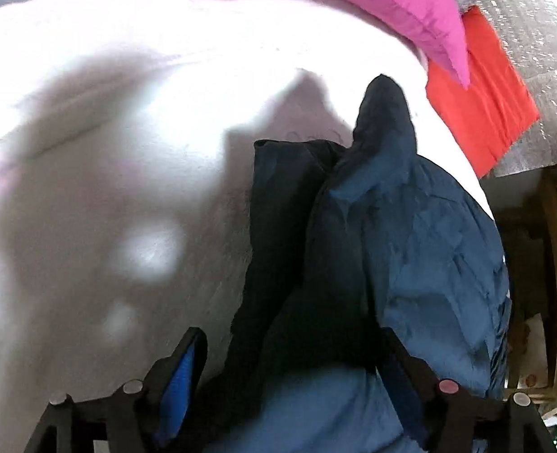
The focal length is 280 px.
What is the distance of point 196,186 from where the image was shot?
160 millimetres

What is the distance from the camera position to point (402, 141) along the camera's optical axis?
0.477 feet

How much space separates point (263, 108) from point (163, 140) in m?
0.087

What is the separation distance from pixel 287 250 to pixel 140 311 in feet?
0.267

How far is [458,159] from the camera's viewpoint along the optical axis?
48.0 cm

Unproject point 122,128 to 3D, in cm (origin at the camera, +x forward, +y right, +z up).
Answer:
(14.2, -9.4, 6.2)

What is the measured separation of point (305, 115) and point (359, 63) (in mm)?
169

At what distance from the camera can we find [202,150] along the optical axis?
16.8cm

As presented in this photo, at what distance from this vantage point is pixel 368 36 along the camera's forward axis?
11.86 inches

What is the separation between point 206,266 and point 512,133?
0.879m

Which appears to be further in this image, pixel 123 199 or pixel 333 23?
pixel 333 23

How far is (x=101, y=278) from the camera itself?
11.8 centimetres

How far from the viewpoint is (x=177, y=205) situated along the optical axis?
0.496 ft

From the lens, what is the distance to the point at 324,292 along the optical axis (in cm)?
10.6

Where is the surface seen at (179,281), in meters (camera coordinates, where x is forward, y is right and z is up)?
(0.140, -0.053, -0.029)

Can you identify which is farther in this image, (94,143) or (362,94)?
(362,94)
